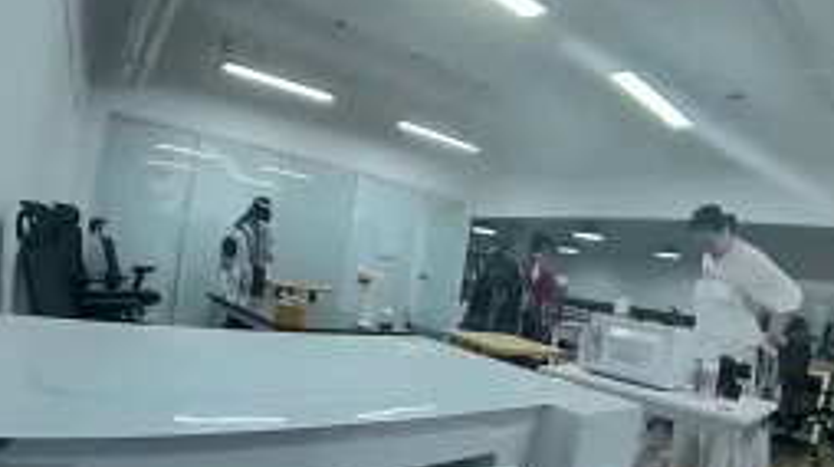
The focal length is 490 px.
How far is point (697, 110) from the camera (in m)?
5.105
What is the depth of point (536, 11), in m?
2.760
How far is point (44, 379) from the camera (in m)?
0.203
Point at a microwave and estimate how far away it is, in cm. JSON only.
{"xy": [655, 356], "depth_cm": 186.7}
